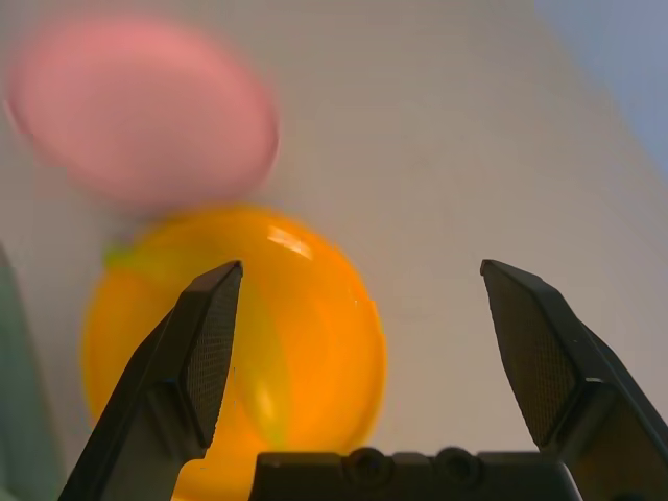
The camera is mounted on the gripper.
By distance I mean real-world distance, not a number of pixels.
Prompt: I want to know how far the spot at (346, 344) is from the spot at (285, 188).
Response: about 140 millimeters

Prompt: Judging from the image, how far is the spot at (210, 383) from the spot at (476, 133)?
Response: about 486 millimeters

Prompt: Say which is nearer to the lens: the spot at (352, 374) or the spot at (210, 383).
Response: the spot at (210, 383)

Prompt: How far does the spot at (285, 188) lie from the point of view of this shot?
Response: about 350 millimeters

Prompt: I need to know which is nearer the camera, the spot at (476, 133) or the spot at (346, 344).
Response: the spot at (346, 344)

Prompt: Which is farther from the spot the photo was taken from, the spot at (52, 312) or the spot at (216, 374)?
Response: the spot at (52, 312)

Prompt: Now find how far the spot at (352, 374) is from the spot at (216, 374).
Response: about 207 millimeters

